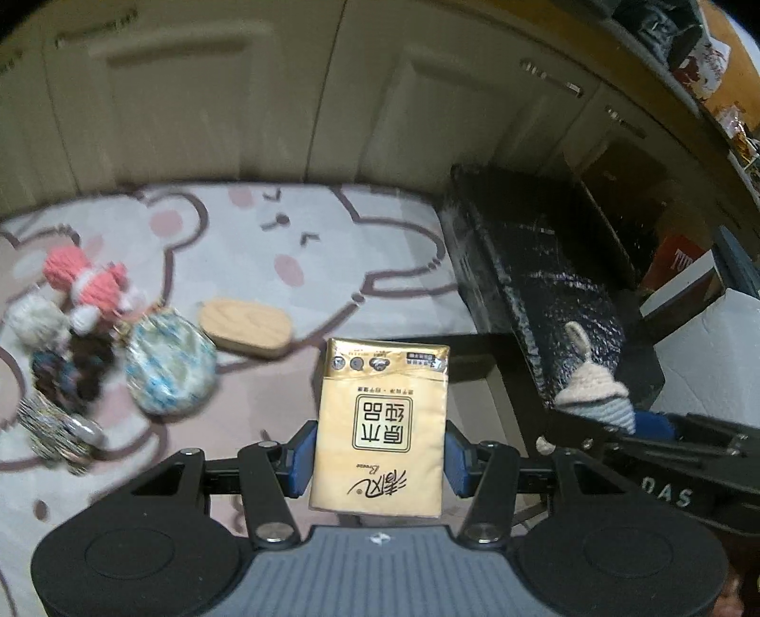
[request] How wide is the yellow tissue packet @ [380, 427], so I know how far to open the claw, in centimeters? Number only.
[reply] 4.6
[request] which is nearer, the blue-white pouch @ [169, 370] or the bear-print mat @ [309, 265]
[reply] blue-white pouch
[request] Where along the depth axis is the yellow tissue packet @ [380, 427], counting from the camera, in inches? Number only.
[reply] 5.0
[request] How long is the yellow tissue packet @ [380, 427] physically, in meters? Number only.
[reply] 0.065
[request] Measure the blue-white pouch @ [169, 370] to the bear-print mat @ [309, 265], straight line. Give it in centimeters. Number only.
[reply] 18.2
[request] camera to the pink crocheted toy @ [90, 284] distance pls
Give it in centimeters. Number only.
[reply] 24.4
